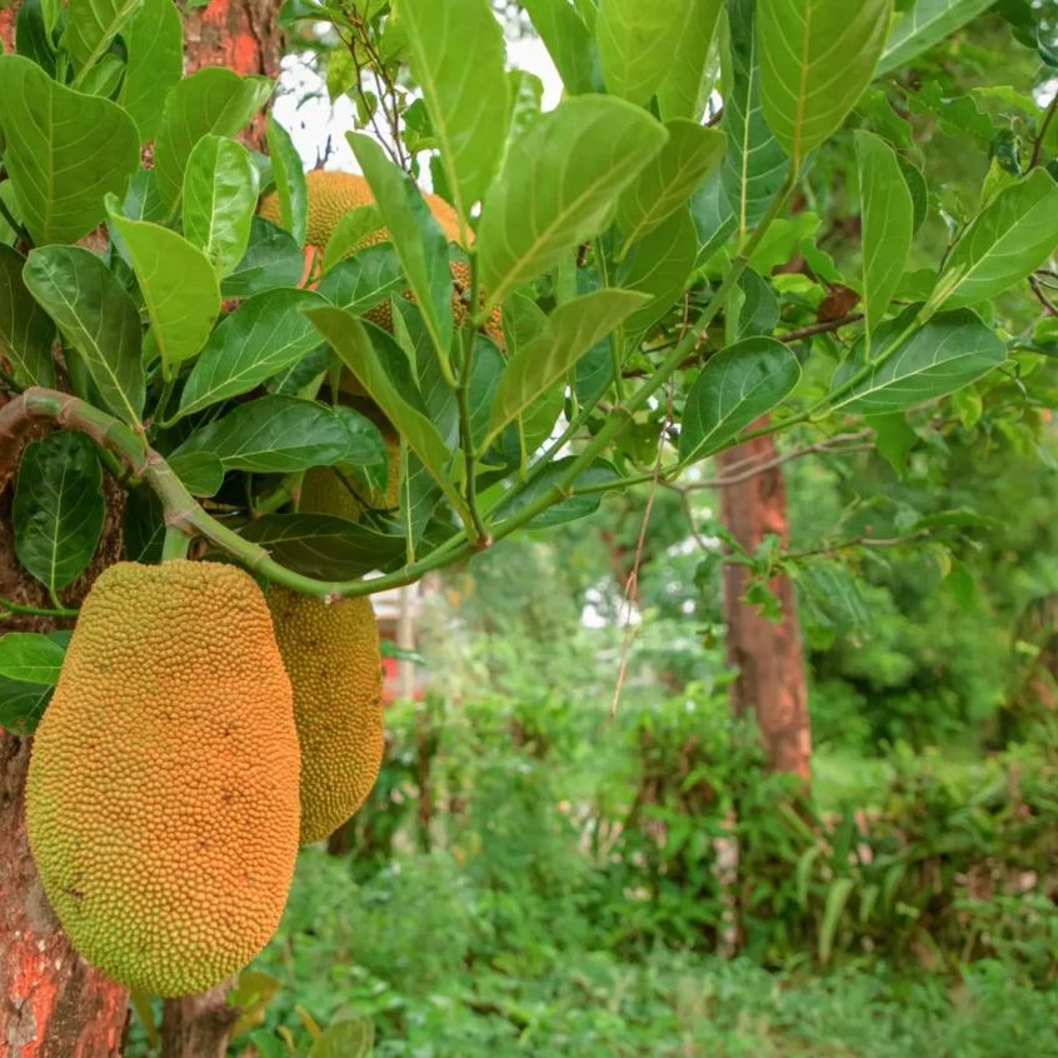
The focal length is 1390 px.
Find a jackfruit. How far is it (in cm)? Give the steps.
Pixel: (169, 779)
Edge pixels: (159, 994), (175, 562)
Apparent size = √((175 - 159)² + (994 - 562)²) = 432 px
Actual size ≈ 35.3 cm
Distance = focal length · actual size / apparent size = 1390 · 35.3 / 432 = 113.6 cm
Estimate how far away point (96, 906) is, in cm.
110.4
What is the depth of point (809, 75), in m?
0.92
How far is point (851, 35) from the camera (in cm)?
88.8
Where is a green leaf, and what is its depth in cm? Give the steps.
Pixel: (412, 238)
Edge pixels: (368, 135), (449, 348)
Apparent size = √((449 - 368)² + (348 - 135)²) = 228 px
Actual size ≈ 14.9 cm
Distance = focal length · actual size / apparent size = 1390 · 14.9 / 228 = 90.8 cm
